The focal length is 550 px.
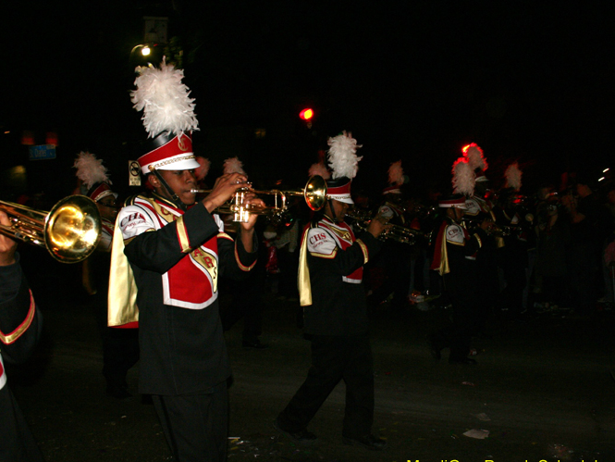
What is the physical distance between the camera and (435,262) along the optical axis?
22.0 feet

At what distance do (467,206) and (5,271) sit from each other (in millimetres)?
6846

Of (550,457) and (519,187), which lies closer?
(550,457)

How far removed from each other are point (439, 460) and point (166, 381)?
7.66 ft

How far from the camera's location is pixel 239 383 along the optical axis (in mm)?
5970

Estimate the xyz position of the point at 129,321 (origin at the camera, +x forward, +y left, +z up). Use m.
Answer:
(2.94, 0.94, -0.48)

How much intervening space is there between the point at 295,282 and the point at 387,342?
12.3ft

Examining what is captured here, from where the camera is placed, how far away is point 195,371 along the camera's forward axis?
2.71 meters

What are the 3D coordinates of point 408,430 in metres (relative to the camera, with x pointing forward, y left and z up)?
(4.58, -0.84, -1.67)

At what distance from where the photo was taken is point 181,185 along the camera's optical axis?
3081 mm

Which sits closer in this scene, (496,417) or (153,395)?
(153,395)

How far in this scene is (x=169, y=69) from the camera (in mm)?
3231

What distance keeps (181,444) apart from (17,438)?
891mm

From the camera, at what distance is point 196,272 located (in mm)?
2852

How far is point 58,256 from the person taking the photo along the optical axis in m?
2.15

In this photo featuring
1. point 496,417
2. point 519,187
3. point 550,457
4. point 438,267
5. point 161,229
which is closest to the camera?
point 161,229

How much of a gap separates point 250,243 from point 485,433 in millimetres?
2728

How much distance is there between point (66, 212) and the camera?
7.33ft

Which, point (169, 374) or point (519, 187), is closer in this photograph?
point (169, 374)

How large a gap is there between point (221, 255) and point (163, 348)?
29.0 inches

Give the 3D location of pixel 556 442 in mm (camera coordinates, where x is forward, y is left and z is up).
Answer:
(4255, -1959, -1661)

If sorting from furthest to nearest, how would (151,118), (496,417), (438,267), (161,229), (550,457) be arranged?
1. (438,267)
2. (496,417)
3. (550,457)
4. (151,118)
5. (161,229)

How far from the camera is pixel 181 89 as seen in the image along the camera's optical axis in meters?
3.16
